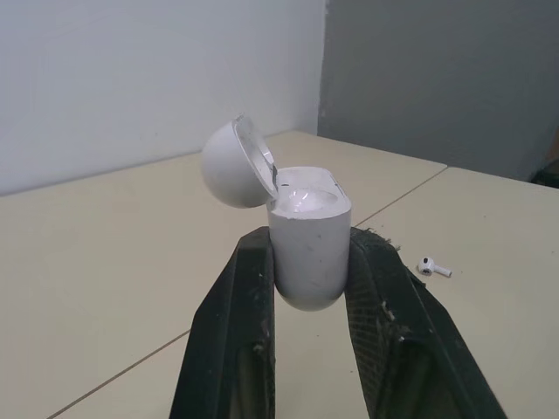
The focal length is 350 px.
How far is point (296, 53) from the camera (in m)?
0.812
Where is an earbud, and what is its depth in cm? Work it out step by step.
Location: (425, 266)
Endpoints: (419, 262), (449, 277)
Size in the image = √((449 - 419)² + (277 - 262)²) = 34 px
Physical size ≈ 3.2 cm
Distance from the camera = focal length × physical size / size in the image = 350 × 3.2 / 34 = 32.9 cm
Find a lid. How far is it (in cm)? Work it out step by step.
Location: (239, 170)
Endpoints: (220, 129), (256, 206)
Size in the image = √((256 - 220)² + (206 - 129)²) = 85 px
Physical size ≈ 2.0 cm
Distance from the camera = focal length × physical size / size in the image = 350 × 2.0 / 85 = 8.2 cm
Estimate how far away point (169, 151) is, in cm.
65.2
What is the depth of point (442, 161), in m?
0.811
